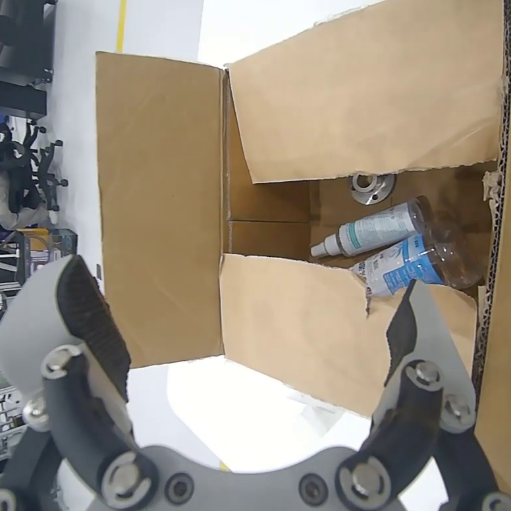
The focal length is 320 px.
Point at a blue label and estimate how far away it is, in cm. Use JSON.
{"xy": [417, 267], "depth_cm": 28.9}
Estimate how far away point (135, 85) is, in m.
0.282
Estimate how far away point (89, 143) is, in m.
2.404
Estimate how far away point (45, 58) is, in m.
2.843
